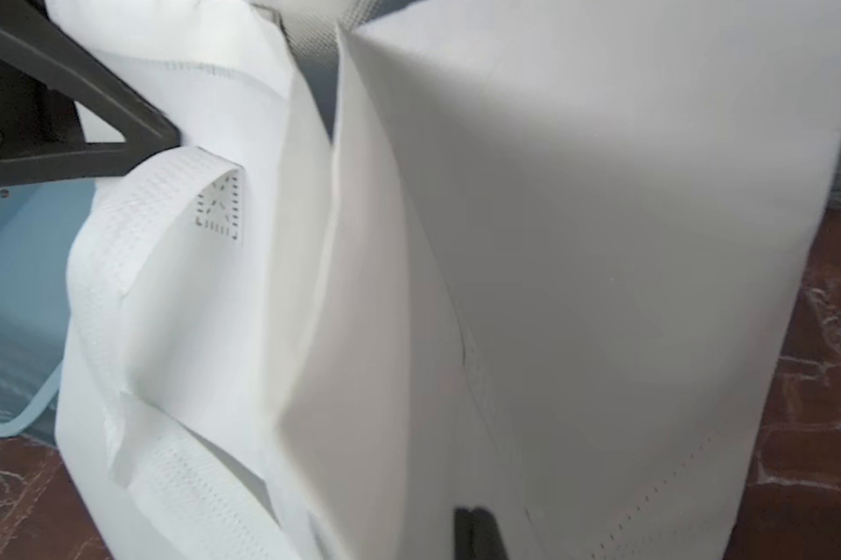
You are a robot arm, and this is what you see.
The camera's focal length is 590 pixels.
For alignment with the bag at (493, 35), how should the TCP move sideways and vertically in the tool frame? right by 0.006 m, then up by 0.068 m
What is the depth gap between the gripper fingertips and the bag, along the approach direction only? 0.030 m
